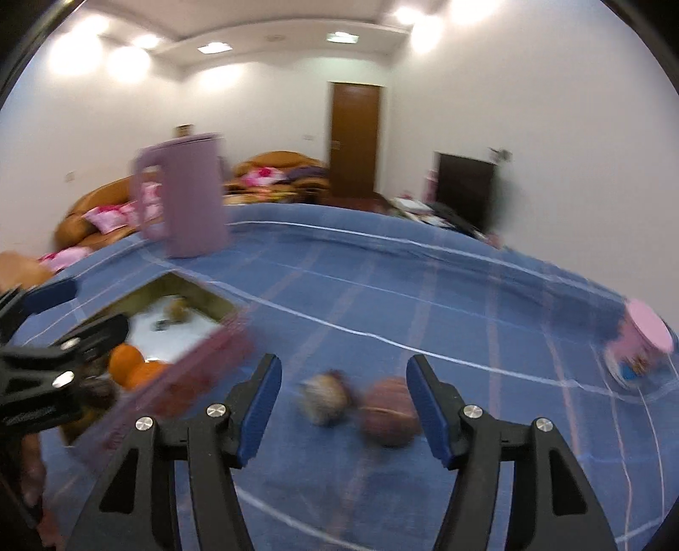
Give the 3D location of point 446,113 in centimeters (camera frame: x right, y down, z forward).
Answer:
(95.4, -163.8, 183.7)

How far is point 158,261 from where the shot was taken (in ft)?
1.274

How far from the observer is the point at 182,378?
158mm

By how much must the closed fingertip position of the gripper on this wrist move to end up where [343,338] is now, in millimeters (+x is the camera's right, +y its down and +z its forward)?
(0, 10, 126)

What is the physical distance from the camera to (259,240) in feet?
1.479

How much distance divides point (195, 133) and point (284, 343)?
188.20 inches

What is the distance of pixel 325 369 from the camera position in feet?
0.719

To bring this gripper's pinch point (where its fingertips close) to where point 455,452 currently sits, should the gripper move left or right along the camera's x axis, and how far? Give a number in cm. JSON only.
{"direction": "right", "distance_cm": 3.0}

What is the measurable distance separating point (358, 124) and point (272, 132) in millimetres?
1419

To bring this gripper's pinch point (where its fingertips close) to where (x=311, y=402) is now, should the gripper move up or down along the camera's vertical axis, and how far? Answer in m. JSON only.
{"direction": "down", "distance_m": 0.039}

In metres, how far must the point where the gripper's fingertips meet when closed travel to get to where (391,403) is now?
0.044

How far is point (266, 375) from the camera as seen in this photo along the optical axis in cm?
9.2

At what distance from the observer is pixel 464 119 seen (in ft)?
5.215

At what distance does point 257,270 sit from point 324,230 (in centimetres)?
12.6

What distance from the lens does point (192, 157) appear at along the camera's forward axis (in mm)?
333

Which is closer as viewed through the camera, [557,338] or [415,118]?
[557,338]

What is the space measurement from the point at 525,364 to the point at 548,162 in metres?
1.307

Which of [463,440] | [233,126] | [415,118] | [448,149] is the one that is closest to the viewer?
[463,440]

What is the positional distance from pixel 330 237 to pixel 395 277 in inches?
4.97

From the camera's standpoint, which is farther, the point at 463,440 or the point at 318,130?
the point at 318,130

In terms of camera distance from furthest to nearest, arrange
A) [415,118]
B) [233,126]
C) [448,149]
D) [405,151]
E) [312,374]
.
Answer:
[233,126] → [405,151] → [415,118] → [448,149] → [312,374]

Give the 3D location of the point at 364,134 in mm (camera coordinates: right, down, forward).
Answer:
(362, -2618, 3778)

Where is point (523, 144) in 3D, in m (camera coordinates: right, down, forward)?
(1.033, -0.841, 1.036)

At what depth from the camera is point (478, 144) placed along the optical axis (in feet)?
4.882

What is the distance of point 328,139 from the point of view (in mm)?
3750

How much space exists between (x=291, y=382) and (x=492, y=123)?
76.22 inches

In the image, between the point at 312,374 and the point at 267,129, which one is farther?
the point at 267,129
